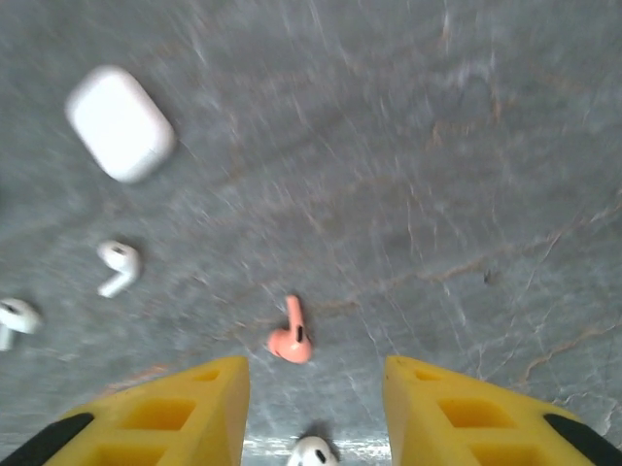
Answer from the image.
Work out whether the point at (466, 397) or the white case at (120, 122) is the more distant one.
The white case at (120, 122)
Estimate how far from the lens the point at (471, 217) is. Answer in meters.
Approximately 0.19 m
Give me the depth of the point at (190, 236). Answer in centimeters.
Approximately 21 cm
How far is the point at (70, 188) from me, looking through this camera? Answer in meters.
Approximately 0.23 m
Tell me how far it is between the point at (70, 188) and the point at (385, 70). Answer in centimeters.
Approximately 20 cm
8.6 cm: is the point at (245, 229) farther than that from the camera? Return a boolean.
True
